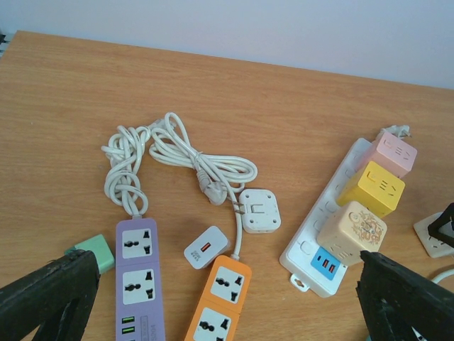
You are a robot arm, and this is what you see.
Q1. To line up with the cube @ [353, 230], should the gripper sidestep left or right?
1: right
2: left
A1. 1

Q2. Is the green charger @ [96, 244] out of reach for the gripper fingertips if they can only go 100 millimeters in a straight line?
1: Yes
2: No
A2. 1

Q3. Given the white square adapter @ [211, 243], is the cube @ [353, 230] left or right of it in the image?
1: left
2: right
A3. 2

